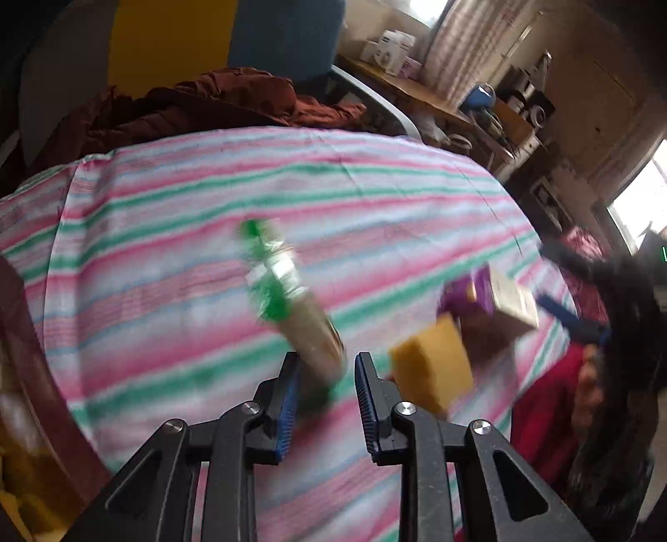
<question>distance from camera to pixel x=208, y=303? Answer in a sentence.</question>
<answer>Pixel x=208, y=303 sits 0.172m from the camera.</answer>
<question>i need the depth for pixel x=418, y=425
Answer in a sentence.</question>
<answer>Pixel x=418, y=425 has a depth from the camera of 0.067m.</answer>
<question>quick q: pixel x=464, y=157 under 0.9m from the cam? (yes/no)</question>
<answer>yes</answer>
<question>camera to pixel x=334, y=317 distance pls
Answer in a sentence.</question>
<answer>The range from the camera to pixel x=334, y=317 is 0.202m.</answer>
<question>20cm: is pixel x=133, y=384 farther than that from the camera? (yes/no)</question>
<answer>no</answer>
